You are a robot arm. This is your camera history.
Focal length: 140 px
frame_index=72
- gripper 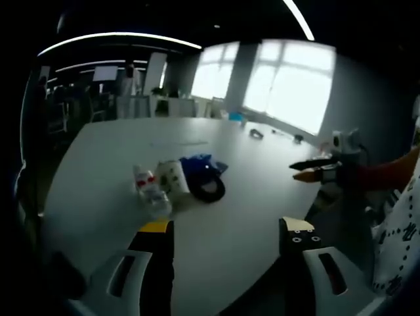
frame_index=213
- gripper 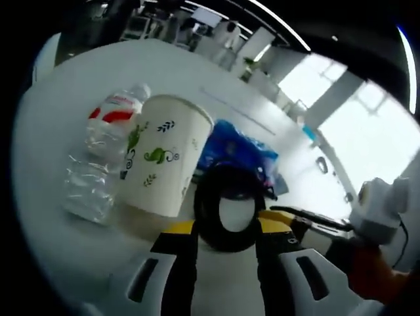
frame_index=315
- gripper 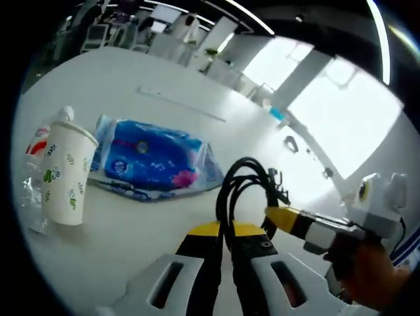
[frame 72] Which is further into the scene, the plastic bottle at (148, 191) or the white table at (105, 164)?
The more distant is the white table.
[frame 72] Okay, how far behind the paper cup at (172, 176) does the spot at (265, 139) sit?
About 0.8 meters further away.
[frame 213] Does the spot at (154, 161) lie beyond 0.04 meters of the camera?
yes
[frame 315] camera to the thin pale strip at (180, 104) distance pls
It's about 0.4 meters away.
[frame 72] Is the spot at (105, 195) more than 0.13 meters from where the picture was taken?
yes
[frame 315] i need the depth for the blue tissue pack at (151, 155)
Close to 0.2 meters.
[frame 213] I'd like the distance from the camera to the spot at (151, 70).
Maybe 0.3 meters.
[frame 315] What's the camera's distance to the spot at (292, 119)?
I'd say 2.3 meters.
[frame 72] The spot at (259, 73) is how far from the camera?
Around 2.5 meters.
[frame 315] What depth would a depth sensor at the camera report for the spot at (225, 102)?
Close to 0.6 meters.
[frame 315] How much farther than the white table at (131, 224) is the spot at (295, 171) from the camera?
About 0.4 meters further away.
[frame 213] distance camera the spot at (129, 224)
Roughly 0.1 meters.
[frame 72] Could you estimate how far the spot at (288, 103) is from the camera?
The spot at (288, 103) sits about 2.2 meters away.
